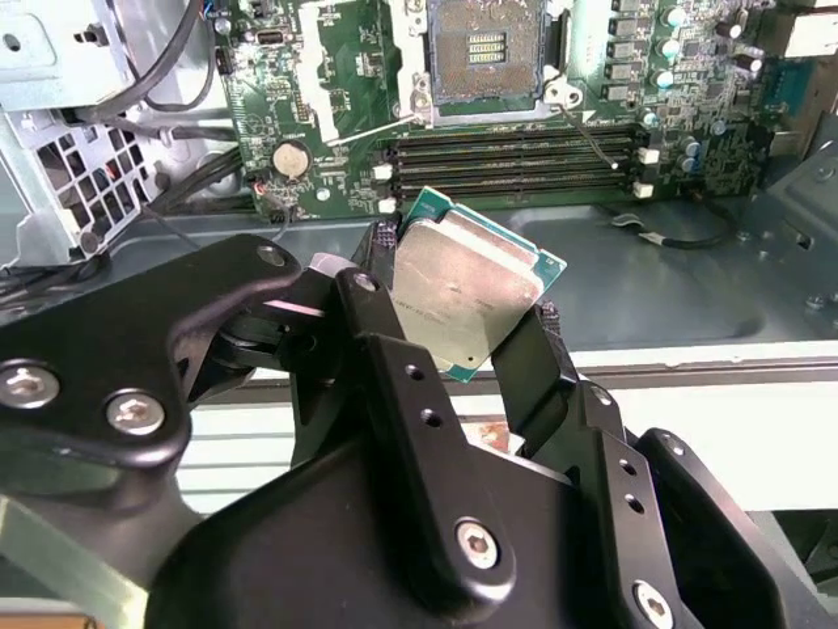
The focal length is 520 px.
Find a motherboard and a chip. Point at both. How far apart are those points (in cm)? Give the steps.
Motherboard: pixel (499, 104), depth ≈ 28.2 cm
Chip: pixel (487, 42), depth ≈ 26.3 cm
Offset across the image ≈ 2.6 cm
Depth offset = 28.2 - 26.3 = 1.9 cm
Distance = sqrt(offset across the image^2 + depth offset^2) = sqrt(2.6^2 + 1.9^2) = 3.2 cm
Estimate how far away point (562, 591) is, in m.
0.070
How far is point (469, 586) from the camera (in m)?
0.057
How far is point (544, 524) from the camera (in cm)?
8.0
